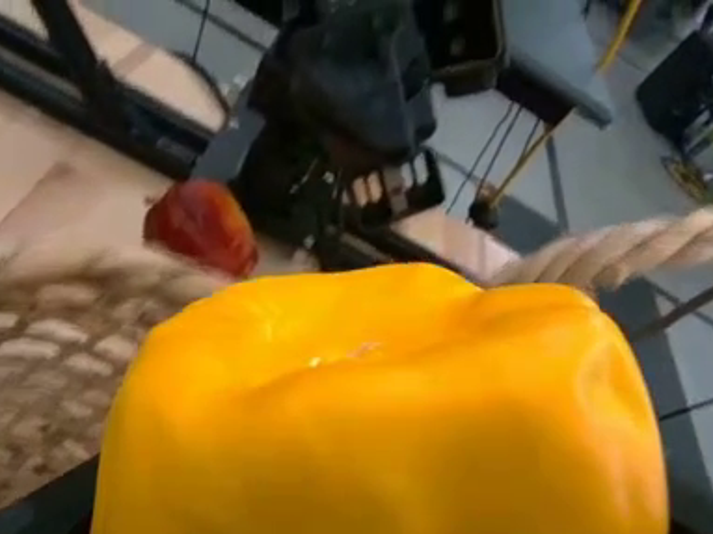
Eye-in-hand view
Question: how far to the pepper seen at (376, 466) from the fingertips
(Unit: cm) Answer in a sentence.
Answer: Measured from the fingertips, the pepper seen at (376, 466) is 5.1 centimeters away.

